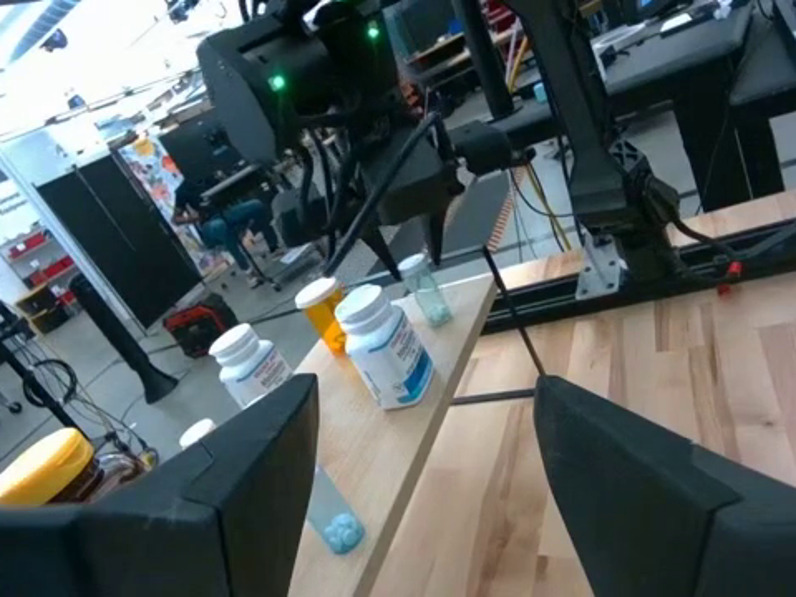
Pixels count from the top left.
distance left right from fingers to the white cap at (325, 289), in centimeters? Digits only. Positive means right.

-6.2

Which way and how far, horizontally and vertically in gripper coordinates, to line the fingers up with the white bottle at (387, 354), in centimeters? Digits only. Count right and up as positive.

-0.6, -10.3

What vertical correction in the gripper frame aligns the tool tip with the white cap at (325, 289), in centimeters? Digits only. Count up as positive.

-10.4

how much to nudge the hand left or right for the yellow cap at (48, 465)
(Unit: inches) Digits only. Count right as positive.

-6.6

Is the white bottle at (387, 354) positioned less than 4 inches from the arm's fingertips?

nope

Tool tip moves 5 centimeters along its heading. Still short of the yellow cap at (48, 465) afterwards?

yep

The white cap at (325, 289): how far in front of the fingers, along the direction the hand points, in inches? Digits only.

15.0

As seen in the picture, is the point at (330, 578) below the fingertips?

yep

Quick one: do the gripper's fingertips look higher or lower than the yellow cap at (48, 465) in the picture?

higher

